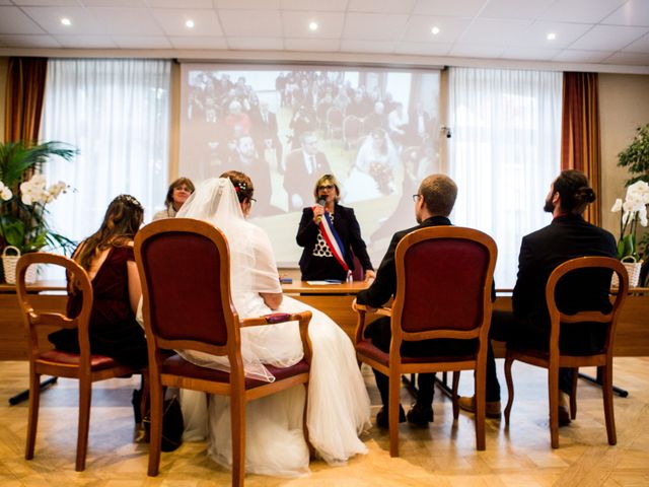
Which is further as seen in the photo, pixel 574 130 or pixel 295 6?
pixel 574 130

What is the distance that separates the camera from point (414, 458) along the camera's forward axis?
2209mm

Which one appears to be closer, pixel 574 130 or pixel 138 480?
pixel 138 480

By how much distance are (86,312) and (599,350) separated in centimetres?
232

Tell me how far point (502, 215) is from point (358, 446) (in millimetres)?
4591

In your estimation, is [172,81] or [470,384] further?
[172,81]

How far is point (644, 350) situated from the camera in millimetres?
3551

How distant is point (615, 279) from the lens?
363 cm

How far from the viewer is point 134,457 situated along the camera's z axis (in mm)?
2221

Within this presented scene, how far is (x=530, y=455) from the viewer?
2256 millimetres

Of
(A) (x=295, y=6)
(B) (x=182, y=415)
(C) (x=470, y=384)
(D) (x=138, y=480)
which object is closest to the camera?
(D) (x=138, y=480)

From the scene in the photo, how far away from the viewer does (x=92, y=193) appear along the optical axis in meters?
5.86

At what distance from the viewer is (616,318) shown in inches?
92.9

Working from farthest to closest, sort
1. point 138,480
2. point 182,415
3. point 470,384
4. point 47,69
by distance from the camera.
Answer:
1. point 47,69
2. point 470,384
3. point 182,415
4. point 138,480

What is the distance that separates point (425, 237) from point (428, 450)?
993mm

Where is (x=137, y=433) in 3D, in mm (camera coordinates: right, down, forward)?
(-937, 952, 2508)

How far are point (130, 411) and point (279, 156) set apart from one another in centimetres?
366

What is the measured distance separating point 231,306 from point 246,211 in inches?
27.7

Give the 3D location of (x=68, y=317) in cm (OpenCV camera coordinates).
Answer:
(-113, 32, 220)

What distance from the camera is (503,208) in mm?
6141

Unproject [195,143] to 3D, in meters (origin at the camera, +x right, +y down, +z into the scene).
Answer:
(-1.52, -1.17, 5.87)

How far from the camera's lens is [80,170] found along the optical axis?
230 inches

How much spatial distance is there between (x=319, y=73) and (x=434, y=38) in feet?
4.48
